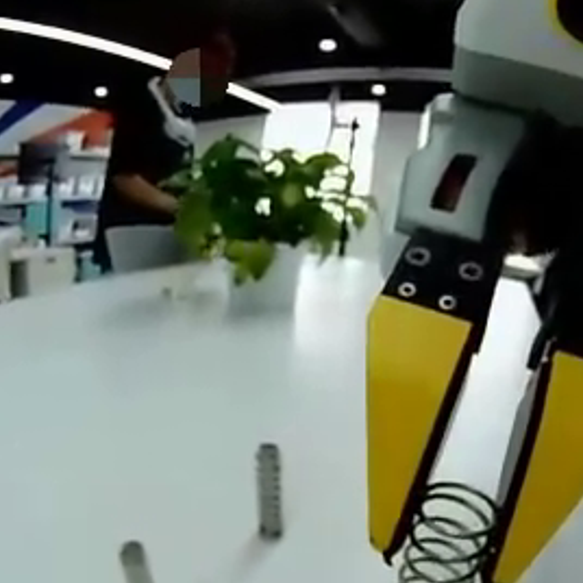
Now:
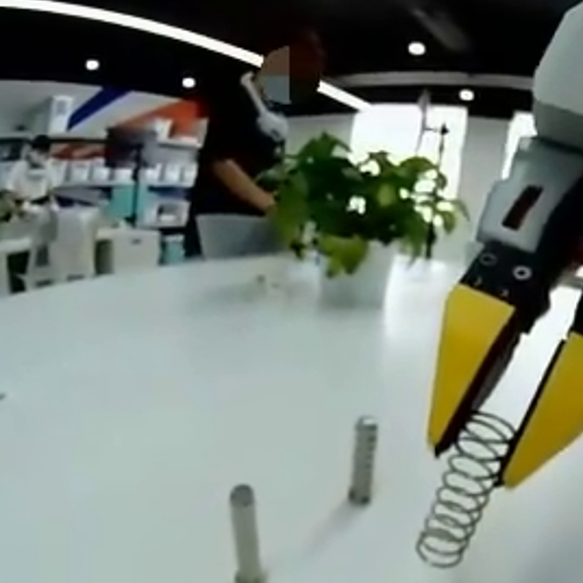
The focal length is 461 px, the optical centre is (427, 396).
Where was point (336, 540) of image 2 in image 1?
[248, 579]
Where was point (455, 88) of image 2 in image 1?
[367, 83]
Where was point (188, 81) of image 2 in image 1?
[100, 90]
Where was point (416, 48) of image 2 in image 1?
[327, 45]
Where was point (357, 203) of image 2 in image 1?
[263, 204]
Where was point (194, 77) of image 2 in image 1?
[106, 85]
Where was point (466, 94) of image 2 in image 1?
[378, 89]
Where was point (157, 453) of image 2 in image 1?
[59, 498]
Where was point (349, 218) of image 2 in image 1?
[255, 221]
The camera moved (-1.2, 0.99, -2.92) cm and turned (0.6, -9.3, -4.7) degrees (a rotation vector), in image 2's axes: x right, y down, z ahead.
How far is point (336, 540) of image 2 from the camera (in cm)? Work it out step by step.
Same point in image 1: (248, 579)
Lens distortion: too large to triangulate
Depth ≈ 25.1 cm
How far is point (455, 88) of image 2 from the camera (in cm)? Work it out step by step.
Same point in image 1: (367, 83)
Lens distortion: too large to triangulate
Depth ≈ 412.3 cm
